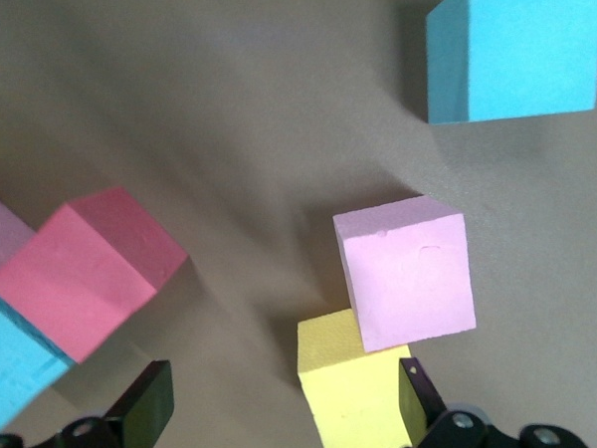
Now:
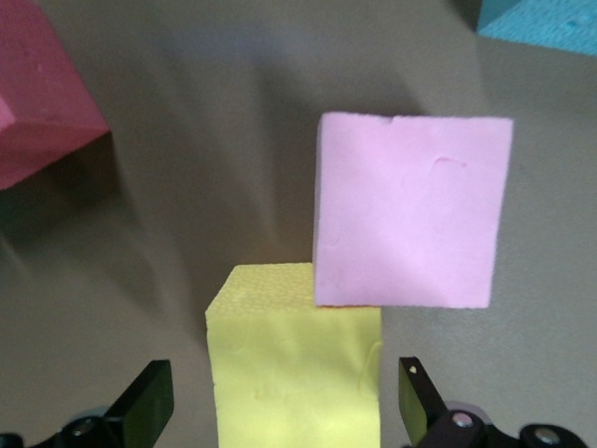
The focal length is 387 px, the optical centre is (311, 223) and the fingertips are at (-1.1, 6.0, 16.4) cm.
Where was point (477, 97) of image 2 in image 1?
[440, 165]
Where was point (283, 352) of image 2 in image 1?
[353, 385]
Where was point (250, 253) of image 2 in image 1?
[305, 308]
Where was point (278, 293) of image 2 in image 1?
[337, 344]
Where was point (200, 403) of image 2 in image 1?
[304, 427]
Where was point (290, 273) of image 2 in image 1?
[339, 322]
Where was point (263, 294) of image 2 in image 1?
[328, 348]
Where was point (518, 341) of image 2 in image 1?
[504, 339]
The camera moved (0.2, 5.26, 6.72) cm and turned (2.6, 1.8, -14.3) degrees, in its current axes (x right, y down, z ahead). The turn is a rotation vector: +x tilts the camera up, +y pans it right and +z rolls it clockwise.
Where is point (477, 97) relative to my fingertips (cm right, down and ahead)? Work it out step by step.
Match in image 1: (440, 165)
Lens distortion: small
With the camera's turn undone = (440, 165) rotated by (-2.6, -1.8, 14.3) degrees = (434, 215)
Shift in y = 215 − 97 = 118 px
Pixels from centre = 215 − 223 = -8 px
Depth = (focal length × move down − pixels from centre × move ahead) ÷ shift = (387 × 5.26 − (-8) × 6.72) ÷ 118 = (2035.62 − (-53.76)) ÷ 118 = 2089.38 ÷ 118 = 17.7 cm
Right of the camera = (x − centre x) × depth ÷ focal length = (477 − 311) × 17.7 ÷ 387 = 7.6 cm
Down from the camera = (y − centre y) × depth ÷ focal length = (97 − 223) × 17.7 ÷ 387 = -5.8 cm
Offset = (right, down, depth) − fingertips = (7.6, -5.8, 17.7) − (-1.1, 6.0, 16.4) = (8.7, -11.8, 1.3) cm
Between the fingers? no
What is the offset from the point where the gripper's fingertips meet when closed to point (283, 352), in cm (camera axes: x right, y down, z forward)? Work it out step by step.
Match in image 1: (353, 385)
Lens distortion: small
With the camera's turn undone = (353, 385) rotated by (-2.6, -1.8, 14.3) degrees = (297, 410)
Shift in y = 410 − 352 = 58 px
Pixels from centre = 410 − 223 = 187 px
Depth = (focal length × move down − pixels from centre × move ahead) ÷ shift = (387 × 5.26 − 187 × 6.72) ÷ 58 = (2035.62 − 1256.64) ÷ 58 = 778.98 ÷ 58 = 13.4 cm
Right of the camera = (x − centre x) × depth ÷ focal length = (283 − 311) × 13.4 ÷ 387 = -1.0 cm
Down from the camera = (y − centre y) × depth ÷ focal length = (352 − 223) × 13.4 ÷ 387 = 4.5 cm
Offset = (right, down, depth) − fingertips = (-1.0, 4.5, 13.4) − (-1.1, 6.0, 16.4) = (0.1, -1.5, -3.0) cm
Between the fingers? no
